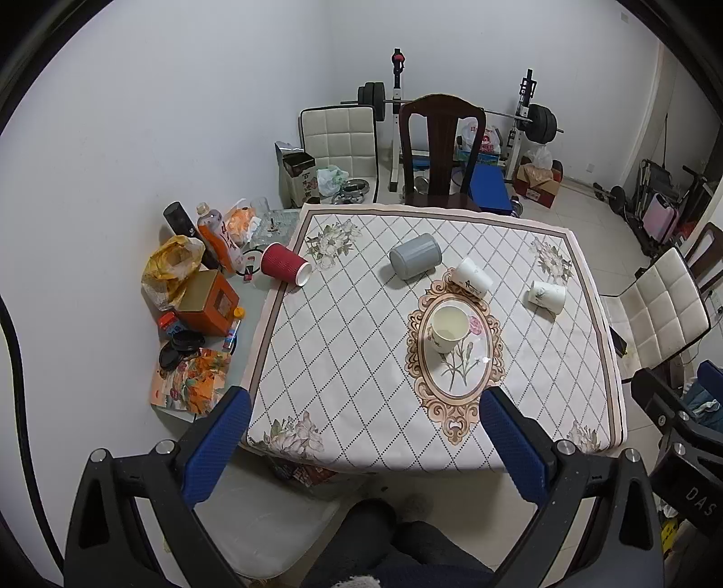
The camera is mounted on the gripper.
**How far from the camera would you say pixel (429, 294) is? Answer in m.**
Approximately 0.636 m.

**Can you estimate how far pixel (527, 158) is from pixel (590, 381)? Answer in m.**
Approximately 2.114 m.

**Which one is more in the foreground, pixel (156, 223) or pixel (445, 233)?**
Pixel (156, 223).

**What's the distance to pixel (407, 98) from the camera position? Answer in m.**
Approximately 1.780 m.

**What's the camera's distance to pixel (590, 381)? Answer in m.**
Approximately 0.477 m.

